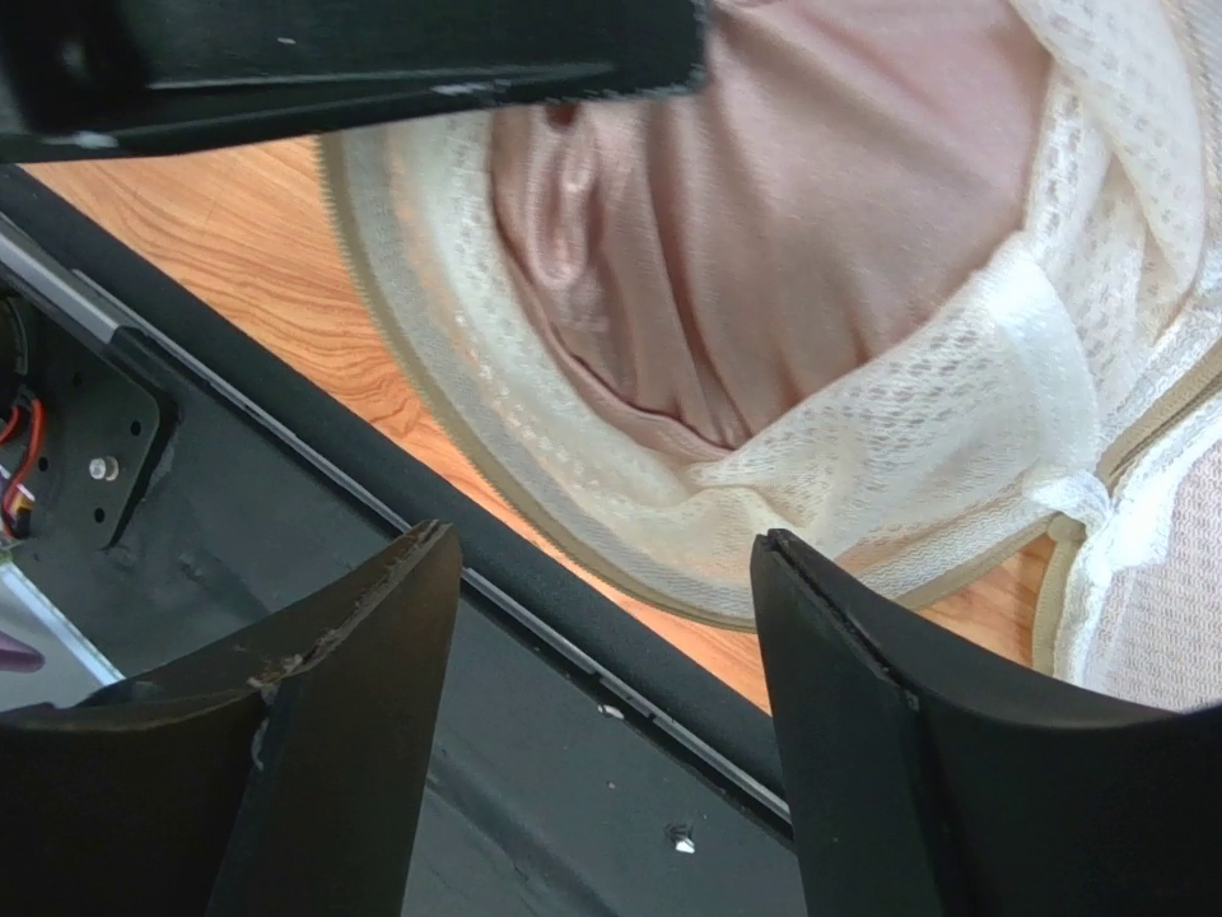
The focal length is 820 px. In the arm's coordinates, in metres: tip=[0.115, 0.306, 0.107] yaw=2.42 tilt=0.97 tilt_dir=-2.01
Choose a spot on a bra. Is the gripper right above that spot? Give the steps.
Bra: pixel (775, 229)
Going straight down, the gripper lands at: (620, 546)
Offset right in the picture ≈ 0.035 m
Offset up in the picture ≈ 0.051 m
Picture right, in the arm's axes = (cos(yaw), sin(yaw)) = (cos(2.42), sin(2.42)) = (-0.751, 0.661)
Picture up, in the arm's axes = (-sin(yaw), cos(yaw)) = (-0.661, -0.751)
Move = offset right * picture right + offset up * picture up = 0.035 * (-0.751, 0.661) + 0.051 * (-0.661, -0.751) = (-0.060, -0.015) m
Target = tip + move = (0.115, 0.306) + (-0.060, -0.015) = (0.055, 0.291) m
Length of the move = sqrt((-0.060)^2 + (-0.015)^2) = 0.062 m
Lined up (within 0.02 m)? 0.062 >= 0.02, so no
